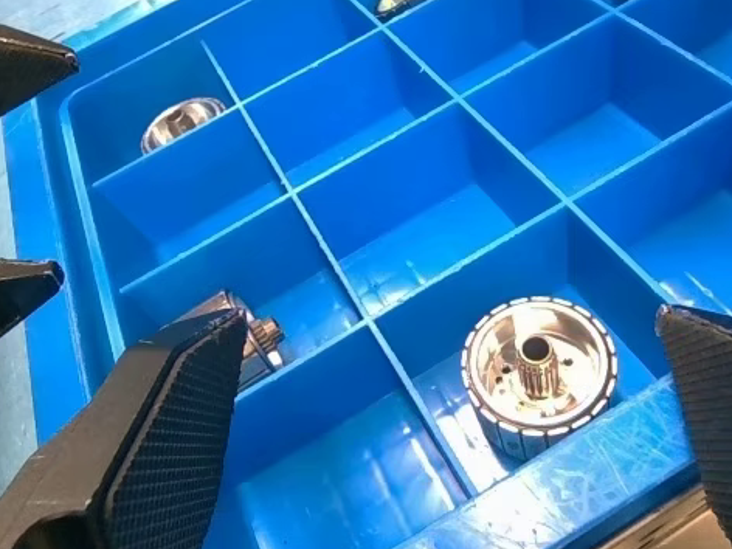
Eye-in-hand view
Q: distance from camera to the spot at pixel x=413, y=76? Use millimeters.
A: 203
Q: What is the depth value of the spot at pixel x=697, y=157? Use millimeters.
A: 160
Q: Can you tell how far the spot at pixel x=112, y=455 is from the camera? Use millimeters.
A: 64
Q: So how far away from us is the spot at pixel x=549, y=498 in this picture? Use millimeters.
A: 98
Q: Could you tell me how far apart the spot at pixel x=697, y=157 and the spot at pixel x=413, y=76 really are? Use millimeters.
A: 92
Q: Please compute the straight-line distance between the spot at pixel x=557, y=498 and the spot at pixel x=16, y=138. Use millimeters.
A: 195
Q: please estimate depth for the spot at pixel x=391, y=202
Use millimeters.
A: 194
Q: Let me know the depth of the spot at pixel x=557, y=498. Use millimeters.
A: 98
